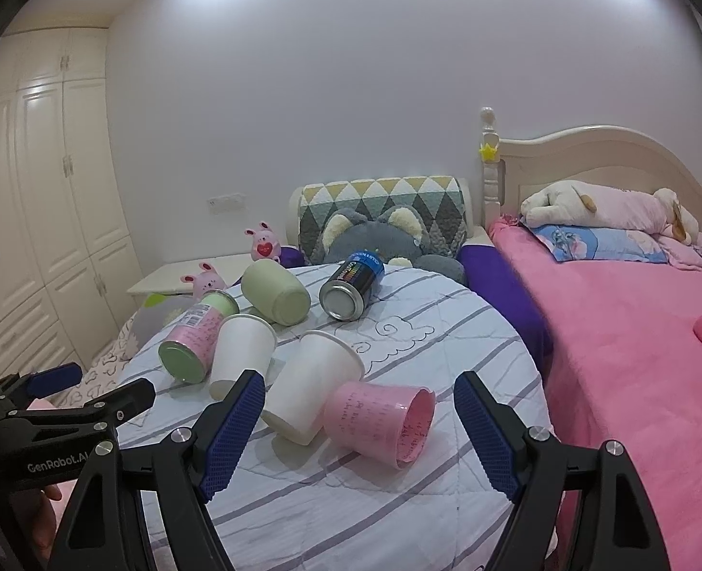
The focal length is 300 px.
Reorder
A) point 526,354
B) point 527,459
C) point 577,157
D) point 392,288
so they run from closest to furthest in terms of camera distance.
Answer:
1. point 527,459
2. point 526,354
3. point 392,288
4. point 577,157

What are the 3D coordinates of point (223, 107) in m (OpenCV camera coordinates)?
(-0.629, -0.877, 1.169)

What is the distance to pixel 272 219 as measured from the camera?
1.42 meters

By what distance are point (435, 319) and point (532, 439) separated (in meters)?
0.32

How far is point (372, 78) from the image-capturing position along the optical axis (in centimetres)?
101.9

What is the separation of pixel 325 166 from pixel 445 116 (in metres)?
0.57

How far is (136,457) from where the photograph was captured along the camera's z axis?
5.9 centimetres

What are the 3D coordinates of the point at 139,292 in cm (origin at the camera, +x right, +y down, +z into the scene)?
(-116.9, 2.4, 133.8)

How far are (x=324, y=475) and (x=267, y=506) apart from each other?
5.3 cm

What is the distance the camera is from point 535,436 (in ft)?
0.22

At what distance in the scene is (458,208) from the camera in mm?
1048

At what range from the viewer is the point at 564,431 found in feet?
1.40

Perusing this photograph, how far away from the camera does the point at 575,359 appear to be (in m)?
0.45

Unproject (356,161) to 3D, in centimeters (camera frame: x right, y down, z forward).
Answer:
(2.3, -53.7, 121.4)

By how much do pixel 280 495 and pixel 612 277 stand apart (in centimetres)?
99.0

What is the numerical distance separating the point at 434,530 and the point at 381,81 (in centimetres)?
134.3

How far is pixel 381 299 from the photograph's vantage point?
0.44m

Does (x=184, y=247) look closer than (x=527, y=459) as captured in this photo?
No

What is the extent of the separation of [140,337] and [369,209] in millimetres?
1135

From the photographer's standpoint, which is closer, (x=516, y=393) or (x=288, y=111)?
(x=516, y=393)

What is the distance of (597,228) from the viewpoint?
82.7 cm

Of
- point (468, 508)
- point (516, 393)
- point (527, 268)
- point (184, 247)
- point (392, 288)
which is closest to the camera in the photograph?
point (468, 508)

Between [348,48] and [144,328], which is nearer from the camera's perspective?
[348,48]
